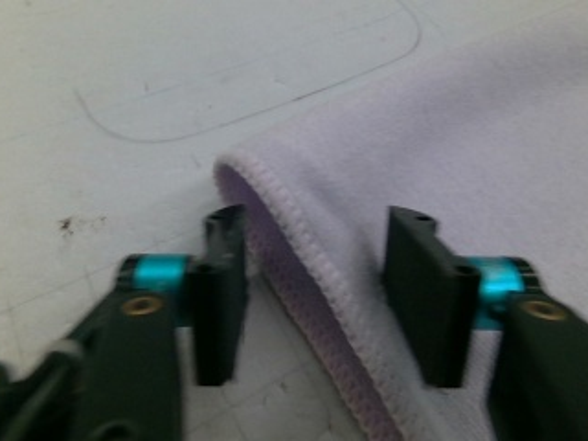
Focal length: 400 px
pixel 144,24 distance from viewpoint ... 0.159 m
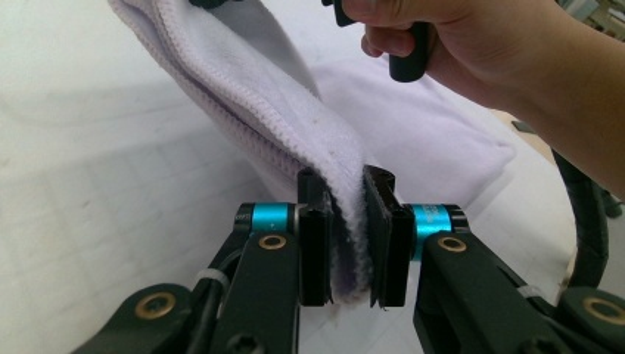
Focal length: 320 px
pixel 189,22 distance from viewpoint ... 0.115 m
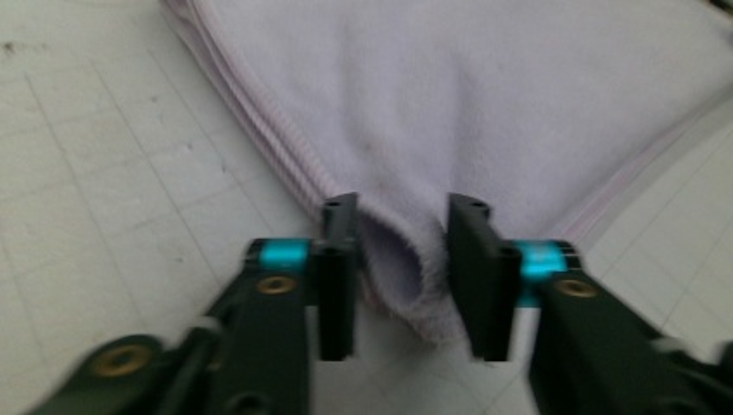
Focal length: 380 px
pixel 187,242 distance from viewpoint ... 0.108 m
